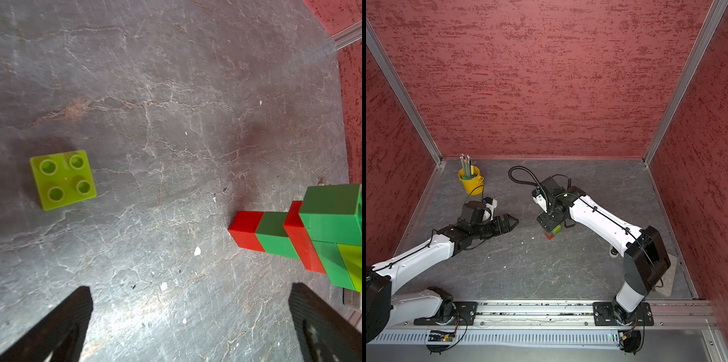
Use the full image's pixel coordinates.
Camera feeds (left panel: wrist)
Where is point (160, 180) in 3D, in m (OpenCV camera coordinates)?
(-0.019, -0.001, 0.201)

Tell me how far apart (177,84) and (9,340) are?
23.5 cm

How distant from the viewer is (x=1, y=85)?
13.7 cm

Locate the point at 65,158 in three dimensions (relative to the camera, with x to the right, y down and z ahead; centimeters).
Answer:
(-7.5, -1.4, 13.7)

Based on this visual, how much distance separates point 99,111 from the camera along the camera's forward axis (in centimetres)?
17.1

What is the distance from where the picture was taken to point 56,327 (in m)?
0.07

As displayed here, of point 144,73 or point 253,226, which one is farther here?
point 253,226

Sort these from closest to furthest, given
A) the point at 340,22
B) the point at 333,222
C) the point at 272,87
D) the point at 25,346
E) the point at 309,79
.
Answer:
the point at 25,346
the point at 333,222
the point at 272,87
the point at 309,79
the point at 340,22

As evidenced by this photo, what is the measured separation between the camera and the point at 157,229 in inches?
7.65

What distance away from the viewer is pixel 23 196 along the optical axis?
0.14 meters

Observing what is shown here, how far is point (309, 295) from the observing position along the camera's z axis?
3.20 inches

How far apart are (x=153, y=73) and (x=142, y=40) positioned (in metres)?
0.03

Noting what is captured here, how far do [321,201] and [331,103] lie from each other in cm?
52.1

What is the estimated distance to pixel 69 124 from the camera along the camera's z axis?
0.519 ft

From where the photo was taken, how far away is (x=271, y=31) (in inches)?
14.22

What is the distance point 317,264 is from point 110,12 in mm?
289

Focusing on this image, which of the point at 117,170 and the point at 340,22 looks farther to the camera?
the point at 340,22
